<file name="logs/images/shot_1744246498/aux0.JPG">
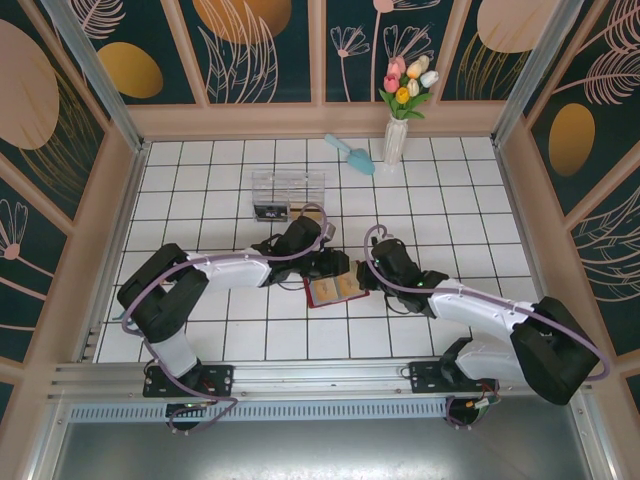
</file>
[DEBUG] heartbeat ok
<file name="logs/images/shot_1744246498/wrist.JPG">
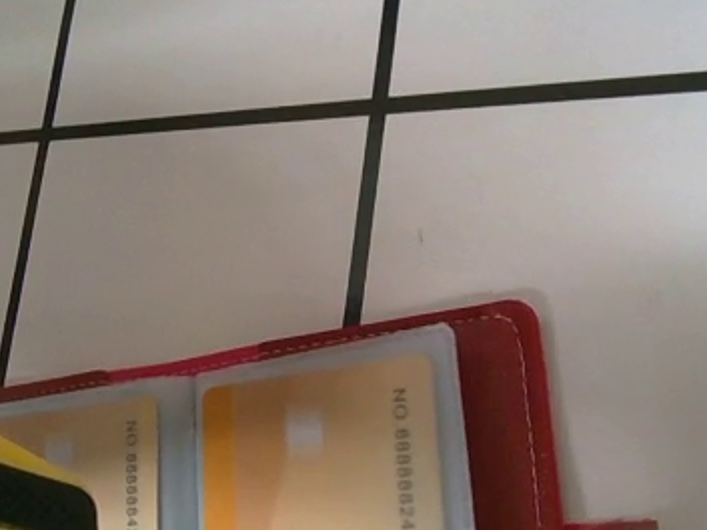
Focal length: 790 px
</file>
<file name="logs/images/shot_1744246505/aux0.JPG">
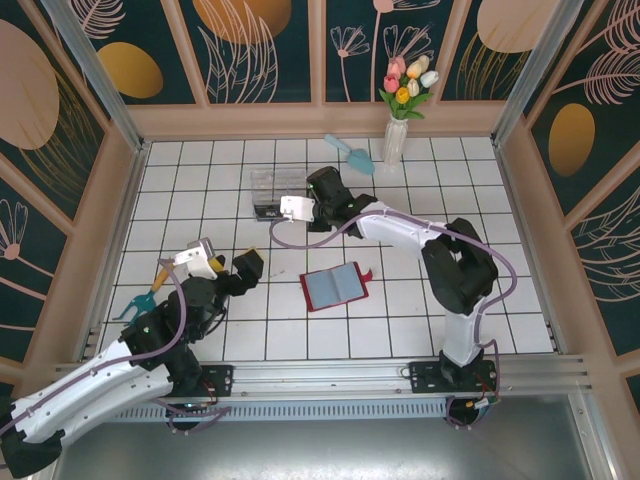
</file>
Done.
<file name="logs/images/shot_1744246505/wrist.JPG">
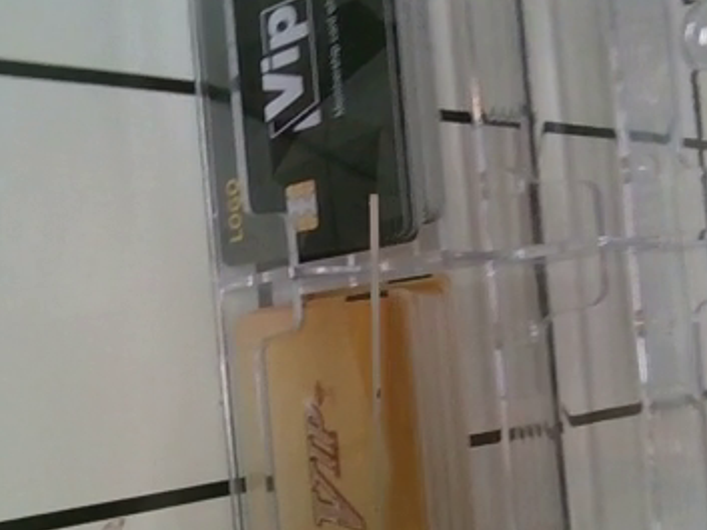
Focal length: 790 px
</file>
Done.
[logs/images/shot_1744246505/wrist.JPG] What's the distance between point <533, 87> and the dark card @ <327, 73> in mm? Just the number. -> 117
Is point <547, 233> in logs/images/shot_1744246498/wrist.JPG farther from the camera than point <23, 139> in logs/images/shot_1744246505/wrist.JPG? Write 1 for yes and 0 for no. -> 0
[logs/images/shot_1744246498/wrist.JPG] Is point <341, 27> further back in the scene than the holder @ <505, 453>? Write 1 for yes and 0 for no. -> 1
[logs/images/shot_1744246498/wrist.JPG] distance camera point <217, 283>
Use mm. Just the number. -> 182
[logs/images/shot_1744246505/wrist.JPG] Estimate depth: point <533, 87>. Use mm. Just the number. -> 269
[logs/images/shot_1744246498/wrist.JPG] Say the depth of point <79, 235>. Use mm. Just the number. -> 204
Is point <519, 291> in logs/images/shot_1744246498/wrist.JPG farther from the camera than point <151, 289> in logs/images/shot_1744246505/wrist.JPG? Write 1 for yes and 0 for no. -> 0
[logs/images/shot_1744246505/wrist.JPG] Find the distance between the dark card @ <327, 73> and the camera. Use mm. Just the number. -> 174
